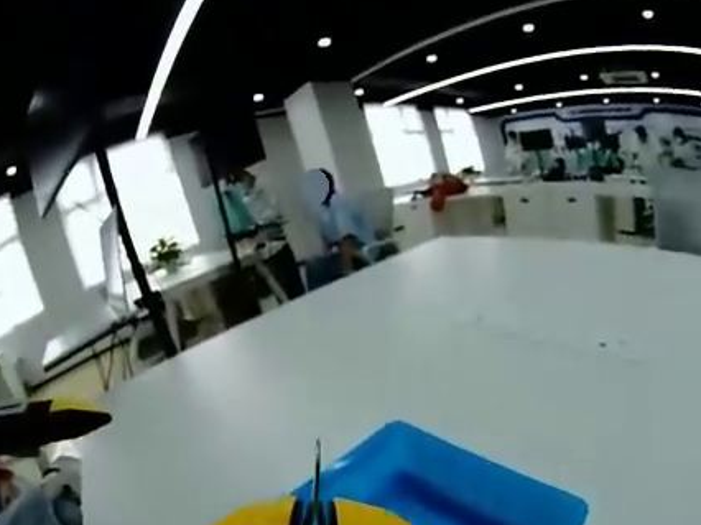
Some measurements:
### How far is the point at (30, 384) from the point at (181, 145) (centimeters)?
around 365 centimeters

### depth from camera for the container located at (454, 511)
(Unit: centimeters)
around 20 centimeters

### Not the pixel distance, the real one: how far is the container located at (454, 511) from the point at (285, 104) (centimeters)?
around 457 centimeters

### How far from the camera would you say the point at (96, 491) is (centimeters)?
around 26 centimeters

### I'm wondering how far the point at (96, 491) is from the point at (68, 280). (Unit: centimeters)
around 418 centimeters

